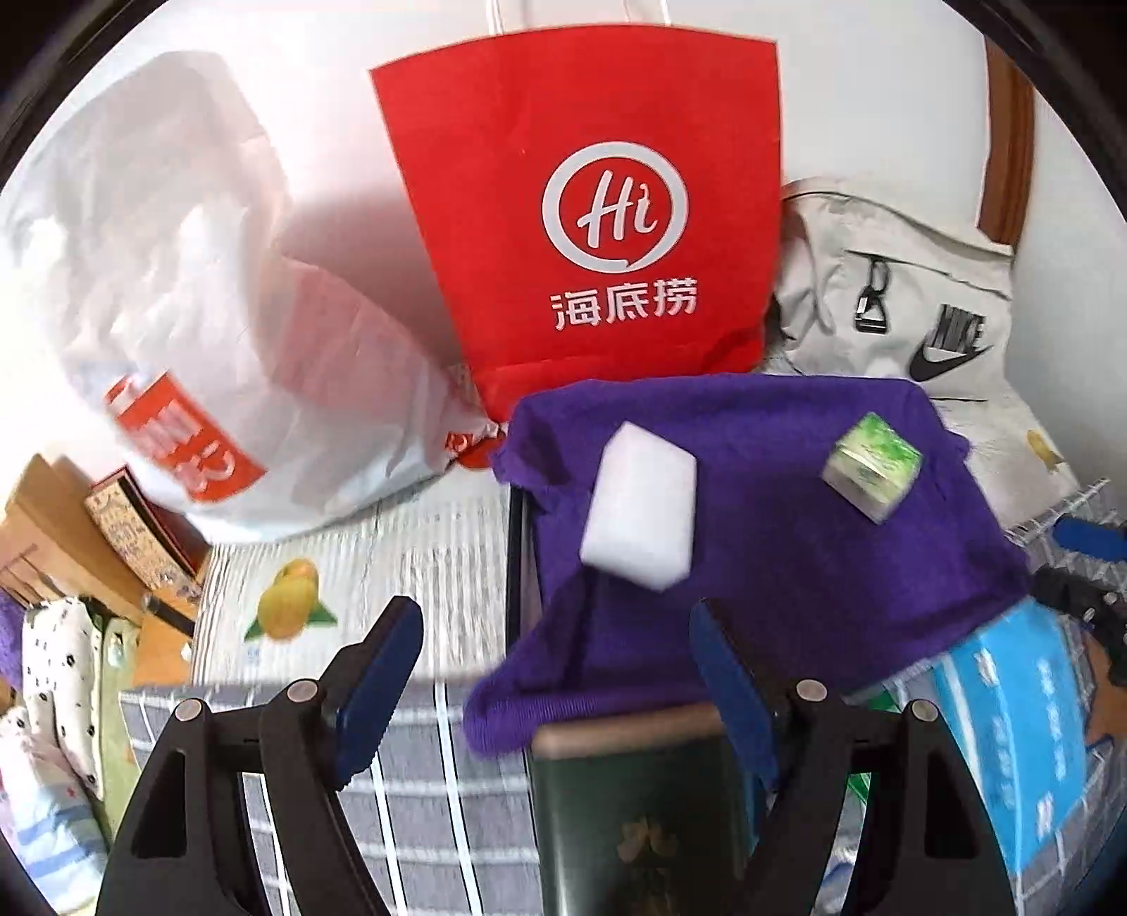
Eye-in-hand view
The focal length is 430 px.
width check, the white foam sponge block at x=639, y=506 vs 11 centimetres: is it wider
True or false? False
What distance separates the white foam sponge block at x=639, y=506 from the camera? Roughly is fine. The camera is 22 centimetres from the white foam sponge block at x=639, y=506.
